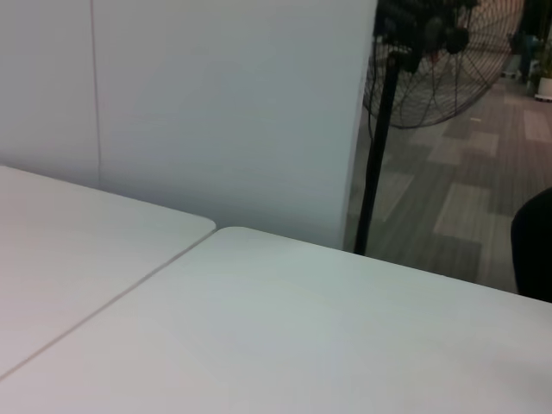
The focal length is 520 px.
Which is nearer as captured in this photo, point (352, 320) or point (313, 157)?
point (352, 320)

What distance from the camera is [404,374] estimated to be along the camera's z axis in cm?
44.4

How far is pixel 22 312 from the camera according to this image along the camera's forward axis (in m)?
0.489

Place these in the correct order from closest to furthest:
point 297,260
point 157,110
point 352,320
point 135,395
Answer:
1. point 135,395
2. point 352,320
3. point 297,260
4. point 157,110

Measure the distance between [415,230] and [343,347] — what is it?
176.6 cm

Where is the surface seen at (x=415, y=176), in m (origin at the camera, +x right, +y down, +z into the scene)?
(0.779, -0.179, 2.829)

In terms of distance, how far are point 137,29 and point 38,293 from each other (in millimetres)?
383

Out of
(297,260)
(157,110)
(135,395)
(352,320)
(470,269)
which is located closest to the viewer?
(135,395)

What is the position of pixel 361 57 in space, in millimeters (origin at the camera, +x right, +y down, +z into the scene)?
(109, -182, 631)

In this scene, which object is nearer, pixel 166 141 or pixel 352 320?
pixel 352 320

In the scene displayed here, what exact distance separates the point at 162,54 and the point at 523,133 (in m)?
3.807

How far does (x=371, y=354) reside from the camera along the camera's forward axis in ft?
1.535

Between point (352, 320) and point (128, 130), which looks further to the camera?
point (128, 130)

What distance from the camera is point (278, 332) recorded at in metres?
0.488

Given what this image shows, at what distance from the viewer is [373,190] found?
160.8 centimetres

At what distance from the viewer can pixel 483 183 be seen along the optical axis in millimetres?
2795

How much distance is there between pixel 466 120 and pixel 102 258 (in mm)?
4020

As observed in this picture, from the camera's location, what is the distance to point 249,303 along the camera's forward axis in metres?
0.531

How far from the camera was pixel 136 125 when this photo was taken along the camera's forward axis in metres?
0.770

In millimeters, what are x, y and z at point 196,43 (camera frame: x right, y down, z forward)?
(-97, -218, 694)

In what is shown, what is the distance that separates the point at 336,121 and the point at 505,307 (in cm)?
29.1

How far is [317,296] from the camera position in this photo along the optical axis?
552mm

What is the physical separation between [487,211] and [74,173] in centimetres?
204.4
